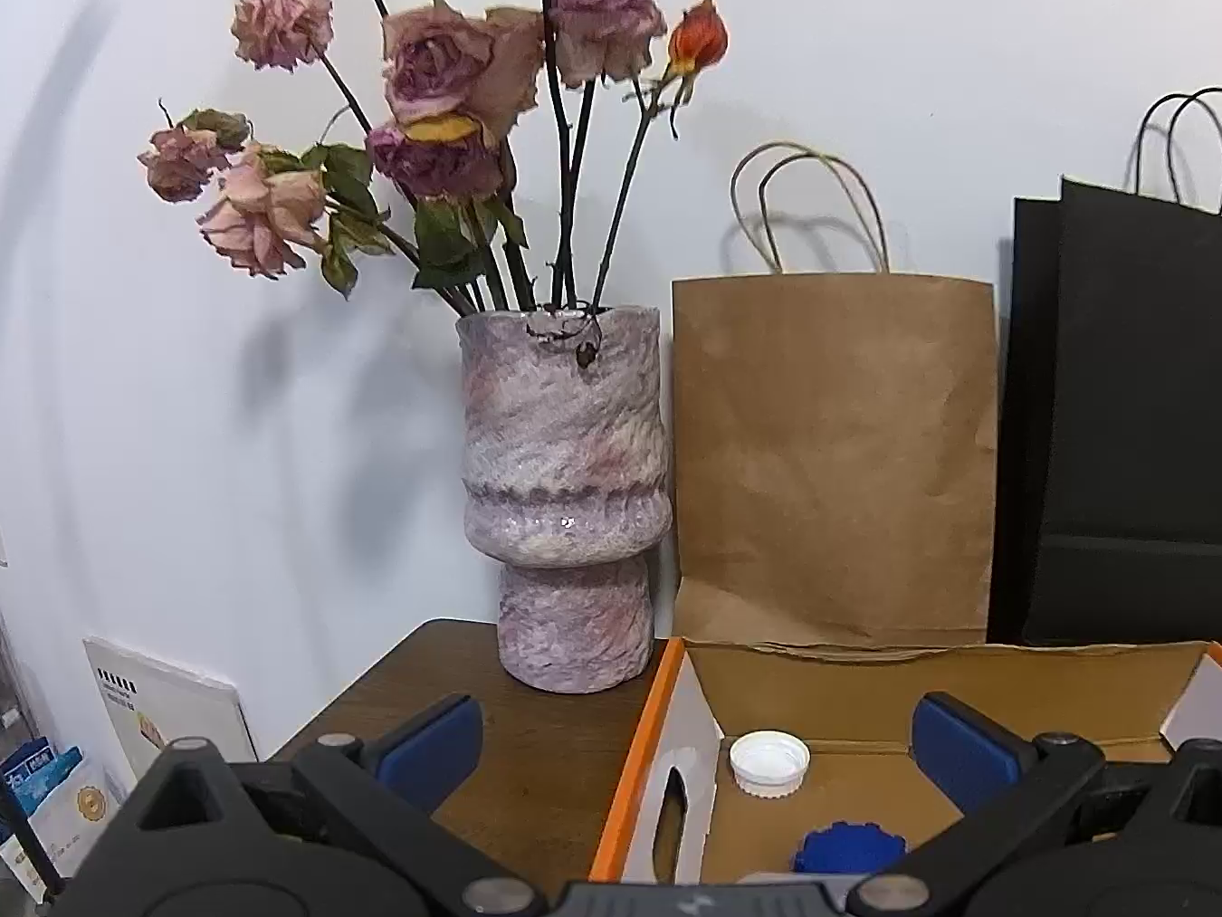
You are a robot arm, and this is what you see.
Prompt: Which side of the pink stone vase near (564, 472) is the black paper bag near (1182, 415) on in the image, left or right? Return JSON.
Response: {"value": "right"}

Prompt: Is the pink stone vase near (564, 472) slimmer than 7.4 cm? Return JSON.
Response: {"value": false}

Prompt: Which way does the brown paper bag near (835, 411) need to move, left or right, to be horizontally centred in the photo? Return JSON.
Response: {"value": "left"}

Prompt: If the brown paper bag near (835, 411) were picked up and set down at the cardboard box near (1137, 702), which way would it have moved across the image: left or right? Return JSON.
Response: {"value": "right"}

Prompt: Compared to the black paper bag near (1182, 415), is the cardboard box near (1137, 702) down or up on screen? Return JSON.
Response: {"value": "down"}

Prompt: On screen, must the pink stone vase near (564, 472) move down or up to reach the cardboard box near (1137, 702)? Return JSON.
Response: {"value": "down"}

